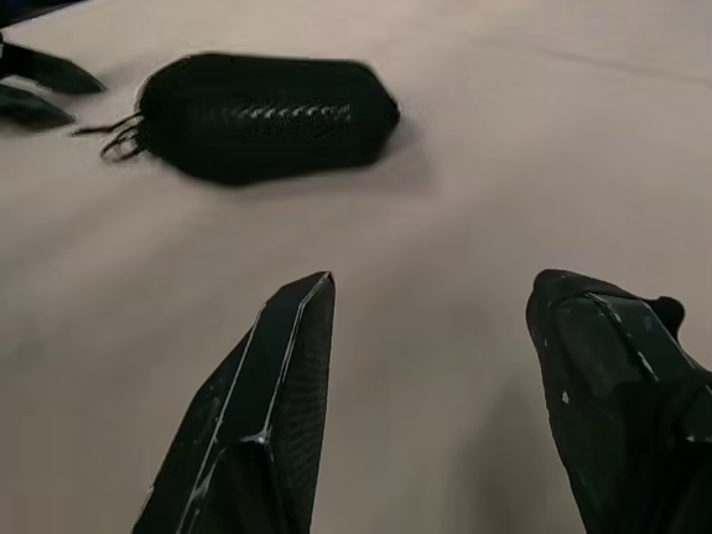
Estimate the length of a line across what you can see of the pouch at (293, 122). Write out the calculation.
Actual span: about 13.6 cm
Edge pixels: (133, 113), (395, 128)
Apparent span = sqrt((395 - 133)^2 + (128 - 113)^2) = 262 px
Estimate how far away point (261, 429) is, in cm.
5.8
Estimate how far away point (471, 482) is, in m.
0.09
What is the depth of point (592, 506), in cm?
7.1
